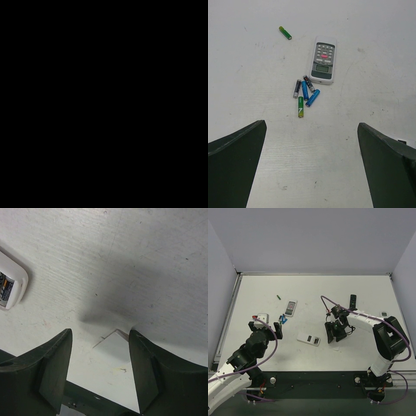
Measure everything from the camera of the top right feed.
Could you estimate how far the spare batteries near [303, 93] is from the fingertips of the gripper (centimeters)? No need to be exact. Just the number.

21

